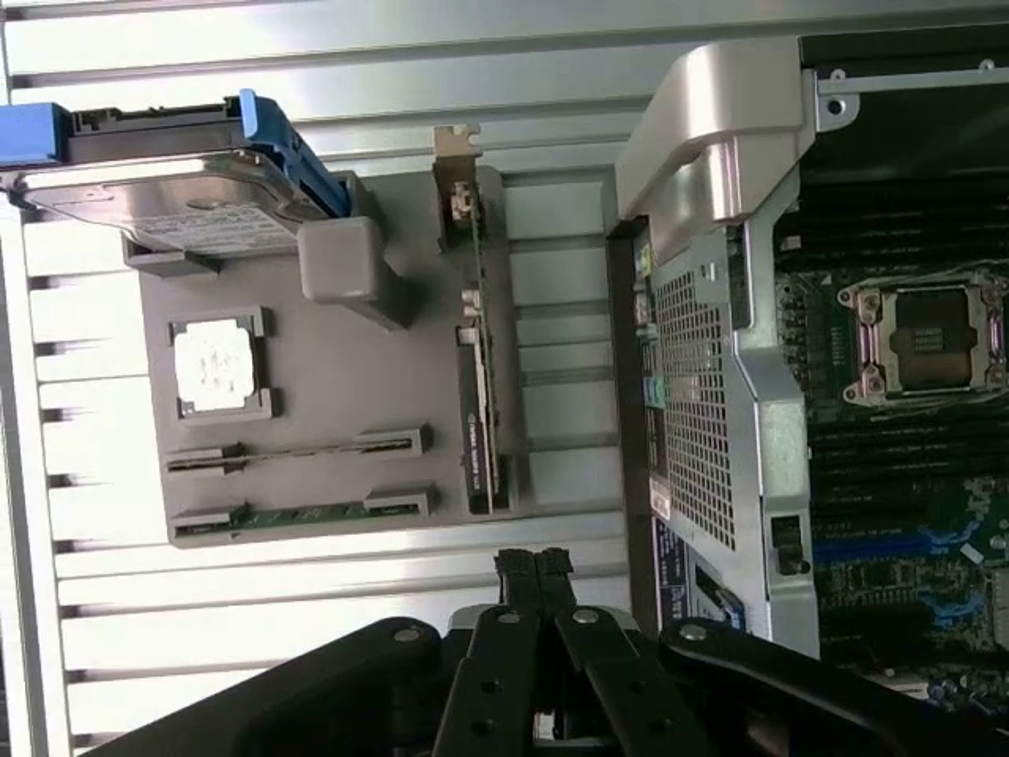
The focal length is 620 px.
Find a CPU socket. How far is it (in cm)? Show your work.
Location: (930, 335)
Opposite edges: (922, 278), (929, 401)
Span in the image = sqrt((929 - 922)^2 + (401 - 278)^2) = 123 px
Actual span: about 7.1 cm
Depth = focal length * actual span / span in the image = 620 * 7.1 / 123 = 35.8 cm
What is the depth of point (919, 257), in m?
0.352
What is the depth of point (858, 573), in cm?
35.8
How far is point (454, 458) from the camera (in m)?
0.362
